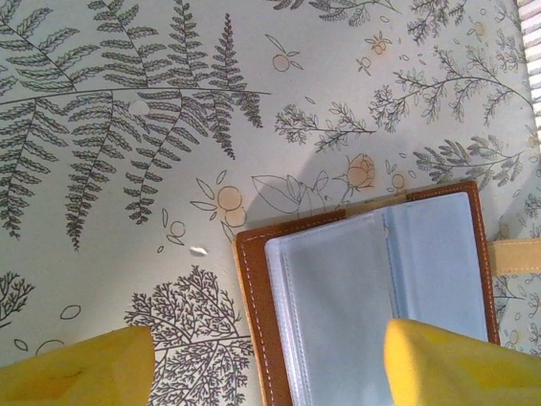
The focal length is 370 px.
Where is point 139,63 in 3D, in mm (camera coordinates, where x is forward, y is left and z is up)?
(138, 49, 52)

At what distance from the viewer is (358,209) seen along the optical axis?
0.185 meters

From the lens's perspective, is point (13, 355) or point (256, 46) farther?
point (256, 46)

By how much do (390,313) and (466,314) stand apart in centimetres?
6.3

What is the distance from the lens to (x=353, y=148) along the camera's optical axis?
7.34 inches

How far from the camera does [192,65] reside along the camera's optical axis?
0.486ft

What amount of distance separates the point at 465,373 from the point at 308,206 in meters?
0.108

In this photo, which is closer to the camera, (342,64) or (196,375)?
(196,375)

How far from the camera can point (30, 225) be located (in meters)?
0.118

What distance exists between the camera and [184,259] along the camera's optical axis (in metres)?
0.142

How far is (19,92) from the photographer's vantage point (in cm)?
11.9

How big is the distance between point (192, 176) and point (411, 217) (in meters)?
0.114

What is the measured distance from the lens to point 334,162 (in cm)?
18.0

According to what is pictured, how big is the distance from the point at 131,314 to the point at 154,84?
85 mm

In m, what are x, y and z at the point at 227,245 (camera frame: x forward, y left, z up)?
(0.151, 0.018, -0.017)

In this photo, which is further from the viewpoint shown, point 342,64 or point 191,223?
point 342,64

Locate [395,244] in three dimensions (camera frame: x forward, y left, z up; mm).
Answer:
(185, -62, -21)

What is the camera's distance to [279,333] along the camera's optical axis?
0.492 ft

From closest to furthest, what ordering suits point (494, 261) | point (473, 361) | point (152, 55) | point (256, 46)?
1. point (473, 361)
2. point (152, 55)
3. point (256, 46)
4. point (494, 261)

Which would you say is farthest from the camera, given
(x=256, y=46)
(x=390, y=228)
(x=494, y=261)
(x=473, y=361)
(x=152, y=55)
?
(x=494, y=261)

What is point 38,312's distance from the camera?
0.118 meters

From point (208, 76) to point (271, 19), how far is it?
0.143ft

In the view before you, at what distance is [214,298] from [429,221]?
12.0 cm
